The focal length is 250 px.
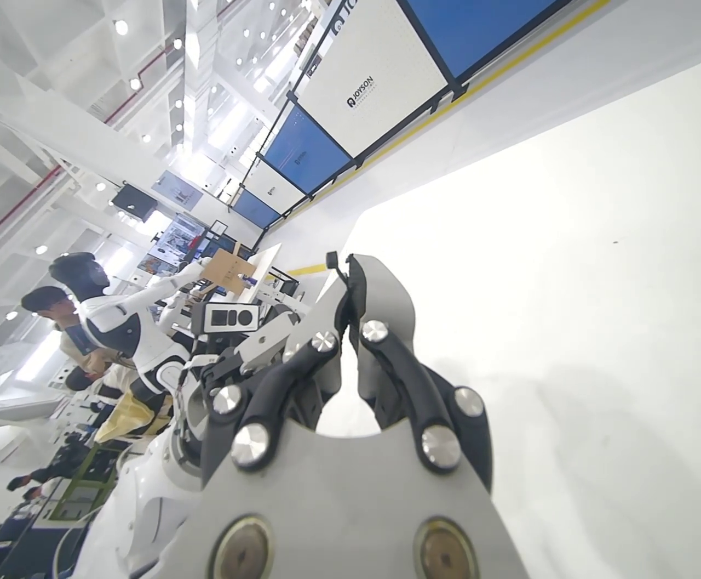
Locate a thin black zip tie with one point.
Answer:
(333, 259)

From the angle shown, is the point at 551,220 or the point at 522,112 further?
the point at 522,112

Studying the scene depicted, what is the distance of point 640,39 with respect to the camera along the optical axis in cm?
124.0

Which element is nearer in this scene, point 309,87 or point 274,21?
point 309,87

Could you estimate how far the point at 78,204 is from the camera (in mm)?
3689

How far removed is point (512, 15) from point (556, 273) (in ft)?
9.081

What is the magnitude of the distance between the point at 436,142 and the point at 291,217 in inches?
139.39

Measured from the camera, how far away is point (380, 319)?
0.099m

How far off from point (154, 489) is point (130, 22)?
204.21 inches

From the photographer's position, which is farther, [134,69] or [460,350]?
[134,69]

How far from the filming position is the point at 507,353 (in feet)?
0.876

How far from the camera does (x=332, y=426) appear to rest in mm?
397

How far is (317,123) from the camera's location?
10.515 ft

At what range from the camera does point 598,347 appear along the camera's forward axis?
216 mm

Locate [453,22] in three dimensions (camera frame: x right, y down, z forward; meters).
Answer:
(0.725, -2.094, 2.048)

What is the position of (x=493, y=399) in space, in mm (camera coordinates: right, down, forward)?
(132, 134, 255)

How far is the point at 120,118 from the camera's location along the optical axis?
3653 mm

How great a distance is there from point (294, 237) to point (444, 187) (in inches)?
154.86
